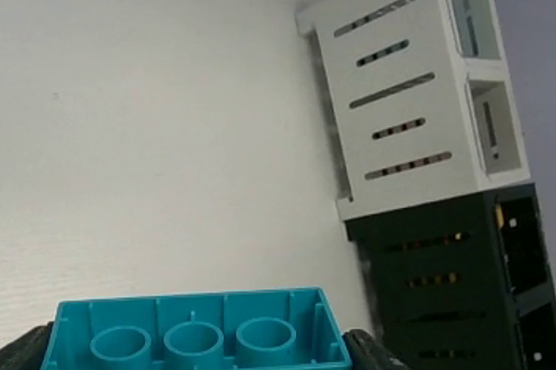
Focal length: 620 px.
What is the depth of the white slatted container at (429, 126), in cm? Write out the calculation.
Physical size ≈ 14.2 cm
Edges: (331, 95), (503, 58)
Size in the image = √((503 - 331)² + (95 - 58)²) = 176 px
Distance from the camera = focal length × physical size / size in the image = 620 × 14.2 / 176 = 50.0 cm
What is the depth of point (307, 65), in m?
0.54
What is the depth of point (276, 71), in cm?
51.4
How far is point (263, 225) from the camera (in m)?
0.48
